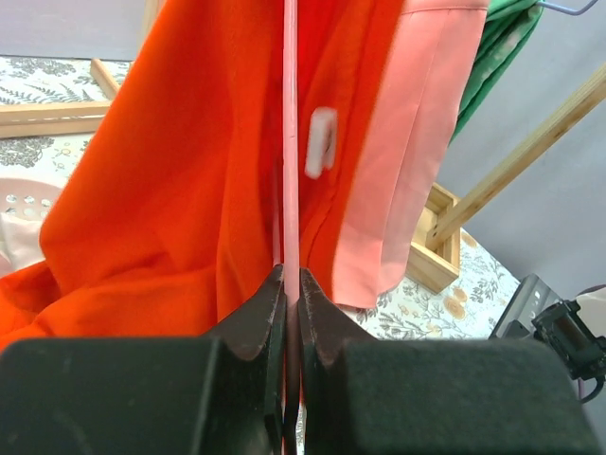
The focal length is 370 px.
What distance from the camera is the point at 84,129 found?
0.466 m

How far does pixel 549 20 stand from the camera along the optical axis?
2.028 ft

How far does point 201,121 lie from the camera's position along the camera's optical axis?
0.536 ft

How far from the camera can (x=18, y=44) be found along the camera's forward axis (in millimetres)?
531

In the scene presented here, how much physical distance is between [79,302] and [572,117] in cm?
56.0

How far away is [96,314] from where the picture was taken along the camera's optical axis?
203 millimetres

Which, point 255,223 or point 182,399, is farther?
point 255,223

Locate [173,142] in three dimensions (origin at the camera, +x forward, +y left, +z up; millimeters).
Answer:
(167, 55, 40)

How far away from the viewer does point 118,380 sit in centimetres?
3.1

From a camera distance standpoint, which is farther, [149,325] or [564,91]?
[564,91]

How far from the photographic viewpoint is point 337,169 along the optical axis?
0.149 meters

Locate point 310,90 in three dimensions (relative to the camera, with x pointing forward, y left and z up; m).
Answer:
(0.137, -0.005, 0.052)

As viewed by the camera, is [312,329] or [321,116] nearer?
[312,329]

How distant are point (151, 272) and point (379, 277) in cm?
35.2

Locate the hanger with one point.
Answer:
(291,142)

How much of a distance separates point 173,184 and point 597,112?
0.732 meters

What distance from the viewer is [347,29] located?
131 millimetres

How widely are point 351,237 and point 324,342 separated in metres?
0.395
